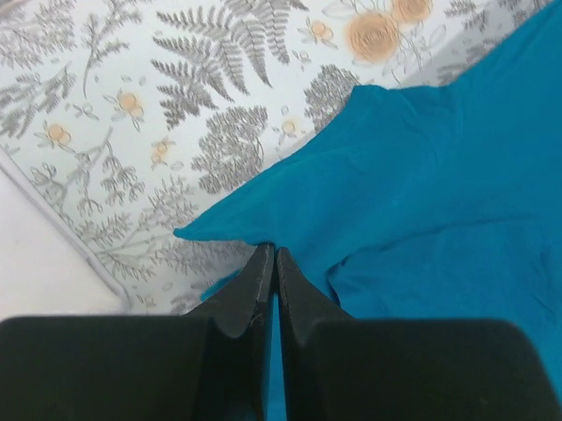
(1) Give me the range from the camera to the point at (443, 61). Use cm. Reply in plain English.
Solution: The point at (443, 61) is at a depth of 28.5cm.
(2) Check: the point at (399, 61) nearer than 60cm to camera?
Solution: yes
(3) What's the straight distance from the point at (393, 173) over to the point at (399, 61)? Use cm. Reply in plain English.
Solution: In the real scene, the point at (393, 173) and the point at (399, 61) are separated by 9.3cm, point to point.
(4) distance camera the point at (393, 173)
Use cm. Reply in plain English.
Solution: The distance between the camera and the point at (393, 173) comes out to 26.0cm.
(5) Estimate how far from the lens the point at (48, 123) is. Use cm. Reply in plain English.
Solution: Seen from the camera, the point at (48, 123) lies at a depth of 27.0cm.
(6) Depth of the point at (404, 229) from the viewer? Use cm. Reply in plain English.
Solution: The distance from the camera to the point at (404, 229) is 27.2cm.
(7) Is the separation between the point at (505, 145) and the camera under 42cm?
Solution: yes
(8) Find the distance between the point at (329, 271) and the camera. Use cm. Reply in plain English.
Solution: The depth of the point at (329, 271) is 26.4cm.
